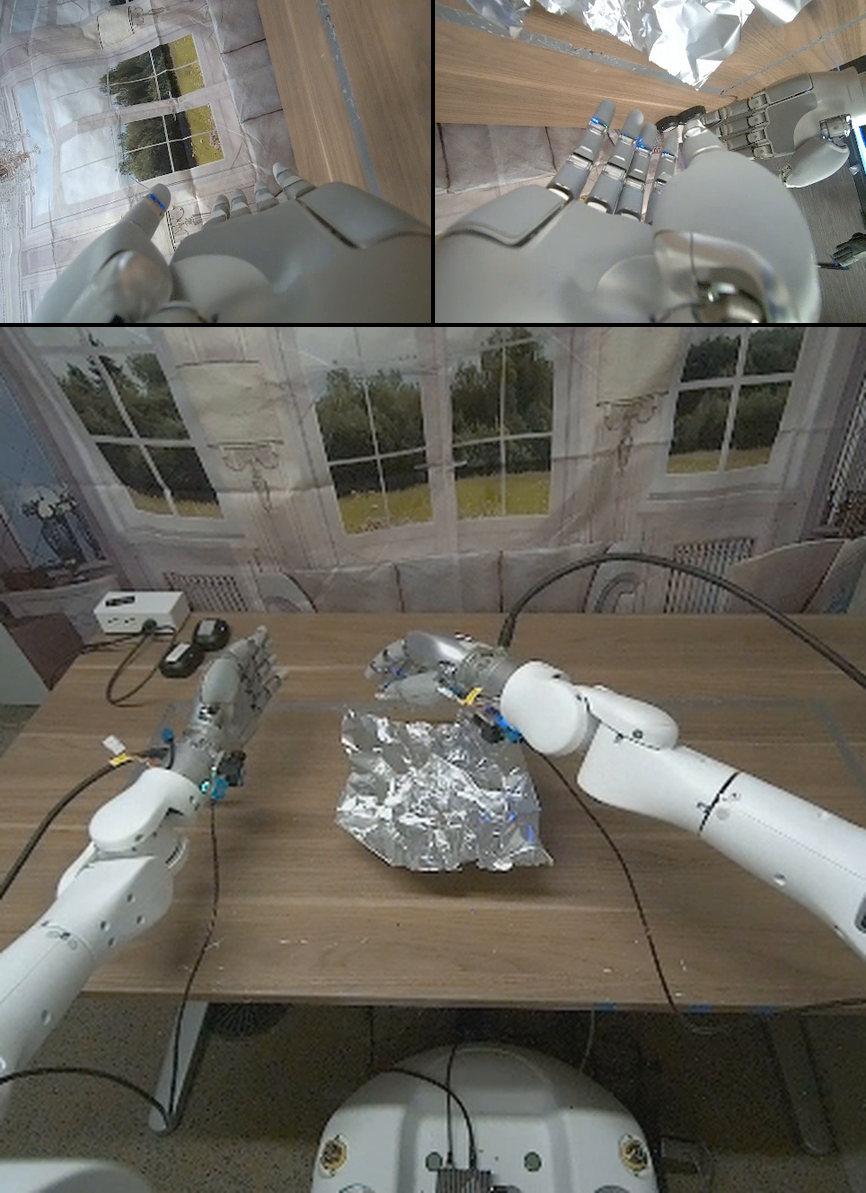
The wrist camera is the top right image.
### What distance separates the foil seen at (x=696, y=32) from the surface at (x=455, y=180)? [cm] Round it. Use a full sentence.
The estimated distance from the surface at (x=455, y=180) to the foil seen at (x=696, y=32) is 45 cm.

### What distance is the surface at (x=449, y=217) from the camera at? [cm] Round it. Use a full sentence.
Along the camera's viewing axis, the surface at (x=449, y=217) is 33 cm out.

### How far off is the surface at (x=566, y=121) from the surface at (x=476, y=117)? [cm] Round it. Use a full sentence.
A string stretched from the surface at (x=476, y=117) to the surface at (x=566, y=121) would measure 17 cm.

